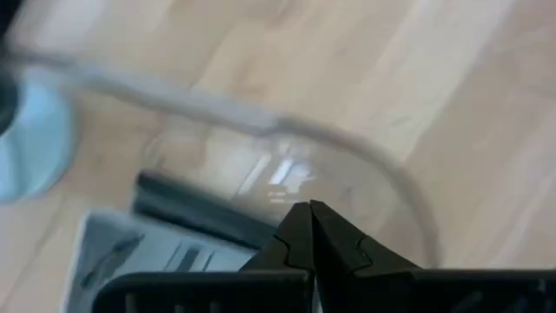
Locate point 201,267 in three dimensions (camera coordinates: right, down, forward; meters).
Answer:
(-0.053, 0.072, 0.187)

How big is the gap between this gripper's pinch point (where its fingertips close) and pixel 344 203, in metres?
0.074

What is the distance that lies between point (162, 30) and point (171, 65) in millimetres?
28

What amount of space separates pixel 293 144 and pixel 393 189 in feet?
0.224

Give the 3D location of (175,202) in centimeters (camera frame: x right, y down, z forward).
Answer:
(-7.2, 2.9, 19.2)

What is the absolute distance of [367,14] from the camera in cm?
17.8

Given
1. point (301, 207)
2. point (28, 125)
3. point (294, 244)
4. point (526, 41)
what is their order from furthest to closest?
point (28, 125)
point (526, 41)
point (301, 207)
point (294, 244)

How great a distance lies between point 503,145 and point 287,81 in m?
0.134

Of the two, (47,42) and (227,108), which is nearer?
(227,108)

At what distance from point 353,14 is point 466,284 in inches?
7.21

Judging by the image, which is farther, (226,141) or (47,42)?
(47,42)

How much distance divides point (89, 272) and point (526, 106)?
0.309m

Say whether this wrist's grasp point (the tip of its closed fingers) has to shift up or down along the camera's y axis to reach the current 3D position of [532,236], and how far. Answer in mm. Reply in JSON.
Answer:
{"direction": "down", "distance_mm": 24}

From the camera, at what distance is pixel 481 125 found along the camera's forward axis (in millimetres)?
163

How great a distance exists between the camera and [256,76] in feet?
0.629

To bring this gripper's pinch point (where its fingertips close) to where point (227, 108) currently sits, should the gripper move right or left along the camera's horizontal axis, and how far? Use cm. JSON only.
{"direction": "left", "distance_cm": 4.7}

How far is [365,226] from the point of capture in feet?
0.571

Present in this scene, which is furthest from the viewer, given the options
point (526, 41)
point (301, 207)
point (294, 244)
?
point (526, 41)

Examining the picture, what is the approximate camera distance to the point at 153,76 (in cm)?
20.8

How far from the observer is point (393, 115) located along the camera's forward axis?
0.568 feet

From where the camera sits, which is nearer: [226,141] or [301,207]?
[301,207]

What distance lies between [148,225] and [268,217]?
0.086 metres

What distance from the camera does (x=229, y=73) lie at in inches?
7.70

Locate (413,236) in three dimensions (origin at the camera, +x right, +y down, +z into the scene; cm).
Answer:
(8.0, 4.6, 16.9)

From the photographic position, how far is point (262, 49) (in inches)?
7.53

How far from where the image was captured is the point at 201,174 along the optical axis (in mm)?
198

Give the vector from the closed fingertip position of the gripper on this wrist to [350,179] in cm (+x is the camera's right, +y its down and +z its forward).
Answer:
(3.4, -0.6, 6.6)
